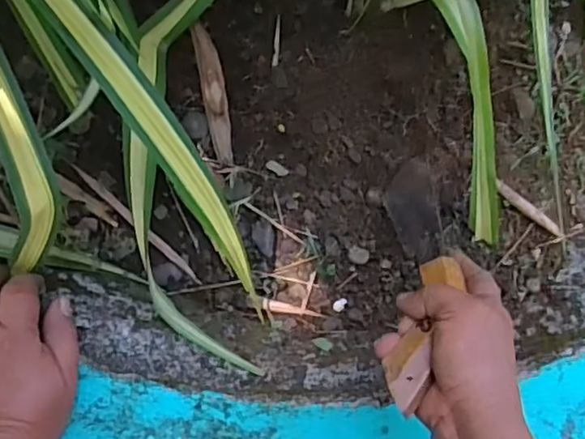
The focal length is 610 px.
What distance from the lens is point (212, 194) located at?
0.423 meters

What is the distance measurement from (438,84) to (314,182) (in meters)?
0.170

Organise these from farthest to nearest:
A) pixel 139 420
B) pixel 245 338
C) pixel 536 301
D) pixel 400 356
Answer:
pixel 536 301 → pixel 245 338 → pixel 139 420 → pixel 400 356

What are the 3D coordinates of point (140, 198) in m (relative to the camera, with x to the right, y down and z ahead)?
(-0.119, -0.017, 0.479)

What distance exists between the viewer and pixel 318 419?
484mm

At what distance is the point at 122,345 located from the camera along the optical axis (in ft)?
1.499

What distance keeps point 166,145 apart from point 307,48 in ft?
0.742

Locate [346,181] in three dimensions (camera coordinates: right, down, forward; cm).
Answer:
(5.3, -3.8, 60.1)

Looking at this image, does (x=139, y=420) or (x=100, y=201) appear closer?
(x=139, y=420)

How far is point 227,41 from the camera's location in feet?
1.909

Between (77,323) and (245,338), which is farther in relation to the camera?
(245,338)

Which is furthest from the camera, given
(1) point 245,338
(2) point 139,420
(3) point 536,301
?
(3) point 536,301

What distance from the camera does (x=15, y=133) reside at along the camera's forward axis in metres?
0.356

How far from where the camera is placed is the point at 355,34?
21.95 inches

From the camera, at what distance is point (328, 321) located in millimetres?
571

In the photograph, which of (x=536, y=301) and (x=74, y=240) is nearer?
(x=74, y=240)

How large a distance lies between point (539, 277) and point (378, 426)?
0.796 feet

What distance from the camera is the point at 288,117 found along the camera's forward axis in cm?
58.3

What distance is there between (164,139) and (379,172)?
267 mm

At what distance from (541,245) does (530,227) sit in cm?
2.2

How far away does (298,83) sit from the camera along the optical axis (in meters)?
0.571

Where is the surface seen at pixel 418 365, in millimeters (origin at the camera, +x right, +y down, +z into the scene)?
(81, 94, 392)

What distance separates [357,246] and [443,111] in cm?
17.5
